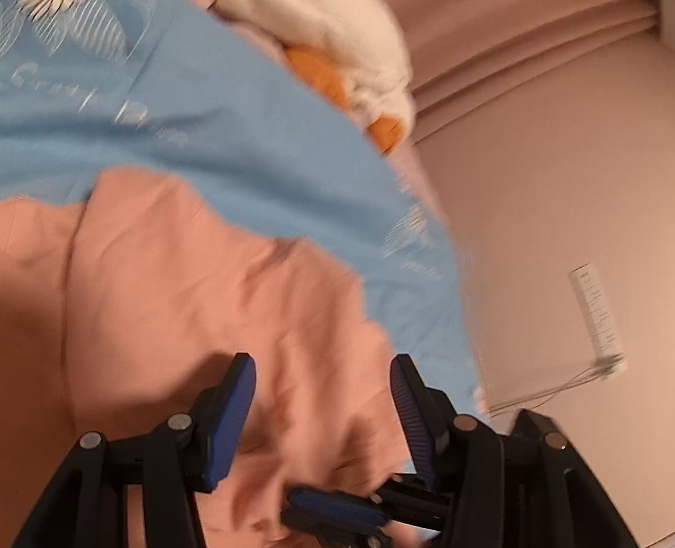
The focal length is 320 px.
### What's the depth to the blue bedspread @ x=200, y=112, in inches? No need to be exact. Reply in plain English.
Roughly 7 inches.

### So how far away from us is the spot at pixel x=69, y=187 in this picture, in inches? No need to be exact. Reply in plain English.
The spot at pixel x=69, y=187 sits about 5 inches away.

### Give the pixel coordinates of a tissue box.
I don't see a tissue box.

